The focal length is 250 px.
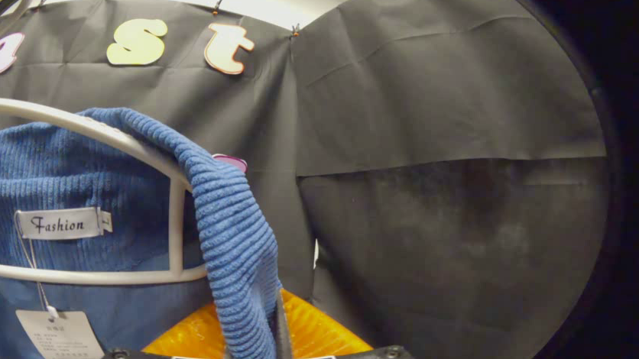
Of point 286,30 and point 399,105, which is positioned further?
point 286,30

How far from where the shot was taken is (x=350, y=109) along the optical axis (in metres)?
0.698

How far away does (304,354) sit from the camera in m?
0.068

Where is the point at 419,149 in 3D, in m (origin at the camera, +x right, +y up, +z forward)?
(0.234, 0.080, 0.528)

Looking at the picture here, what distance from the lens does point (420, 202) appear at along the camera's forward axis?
0.524 m

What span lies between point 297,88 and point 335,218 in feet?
1.893

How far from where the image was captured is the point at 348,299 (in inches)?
26.07

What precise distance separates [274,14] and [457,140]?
109.6cm

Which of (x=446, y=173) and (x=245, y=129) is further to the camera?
(x=245, y=129)

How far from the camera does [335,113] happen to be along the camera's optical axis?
737mm

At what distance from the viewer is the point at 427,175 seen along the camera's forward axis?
0.515m

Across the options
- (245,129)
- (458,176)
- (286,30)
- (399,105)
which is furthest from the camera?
(286,30)

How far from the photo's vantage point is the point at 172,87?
0.573 metres

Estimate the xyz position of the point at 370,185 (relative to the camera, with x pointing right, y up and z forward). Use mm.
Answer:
(135, -17, 633)

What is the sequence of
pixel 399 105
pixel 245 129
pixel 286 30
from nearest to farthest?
1. pixel 399 105
2. pixel 245 129
3. pixel 286 30

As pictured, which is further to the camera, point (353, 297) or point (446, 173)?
point (353, 297)

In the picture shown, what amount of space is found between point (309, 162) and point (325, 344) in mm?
740

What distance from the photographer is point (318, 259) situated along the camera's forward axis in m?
0.791

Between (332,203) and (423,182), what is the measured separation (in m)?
0.296

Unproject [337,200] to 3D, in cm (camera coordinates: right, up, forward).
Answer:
(5.4, -6.8, 71.3)

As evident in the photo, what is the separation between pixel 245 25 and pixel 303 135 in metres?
0.608

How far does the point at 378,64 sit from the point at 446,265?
60.1 cm

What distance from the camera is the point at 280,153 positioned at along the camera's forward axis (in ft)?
2.689
